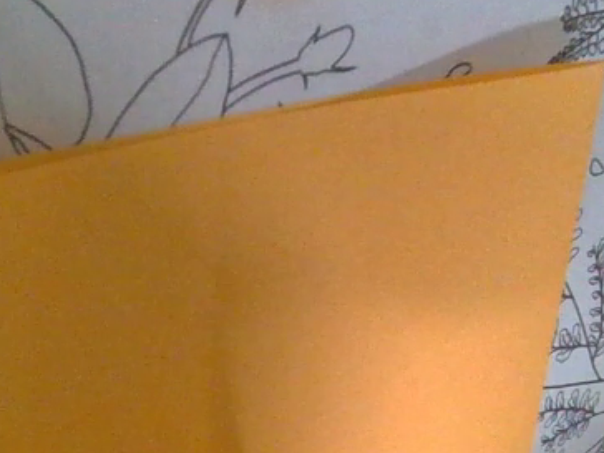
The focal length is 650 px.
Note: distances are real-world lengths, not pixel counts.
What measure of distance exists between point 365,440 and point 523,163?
0.05 metres

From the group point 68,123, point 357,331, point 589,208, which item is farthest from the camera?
point 589,208

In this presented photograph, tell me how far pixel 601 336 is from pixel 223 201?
0.09 metres

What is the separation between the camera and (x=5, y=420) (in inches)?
2.48

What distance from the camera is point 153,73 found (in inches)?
2.52

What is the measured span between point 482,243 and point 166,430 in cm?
5.1

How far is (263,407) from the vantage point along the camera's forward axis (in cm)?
8.2

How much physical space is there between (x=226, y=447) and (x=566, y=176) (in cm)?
6.4

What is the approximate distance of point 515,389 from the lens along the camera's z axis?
0.11 meters

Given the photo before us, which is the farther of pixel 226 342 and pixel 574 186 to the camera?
pixel 574 186

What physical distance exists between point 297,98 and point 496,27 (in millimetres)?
30

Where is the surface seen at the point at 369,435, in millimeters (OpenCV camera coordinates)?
(10, 31, 96)

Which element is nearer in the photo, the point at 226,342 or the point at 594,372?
the point at 226,342

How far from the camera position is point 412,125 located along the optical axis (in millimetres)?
81

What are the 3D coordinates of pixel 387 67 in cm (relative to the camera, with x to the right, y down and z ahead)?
(1.0, -1.8, 8.0)

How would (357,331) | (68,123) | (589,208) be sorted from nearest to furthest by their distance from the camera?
(68,123), (357,331), (589,208)

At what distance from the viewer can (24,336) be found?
0.202ft

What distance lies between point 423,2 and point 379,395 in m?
0.05

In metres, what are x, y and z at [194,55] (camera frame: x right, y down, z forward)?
(-0.011, -0.017, 0.066)

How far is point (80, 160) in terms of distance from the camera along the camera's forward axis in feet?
0.20

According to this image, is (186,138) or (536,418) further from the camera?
(536,418)

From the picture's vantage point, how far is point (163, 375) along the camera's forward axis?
0.07m

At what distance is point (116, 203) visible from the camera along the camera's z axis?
63mm
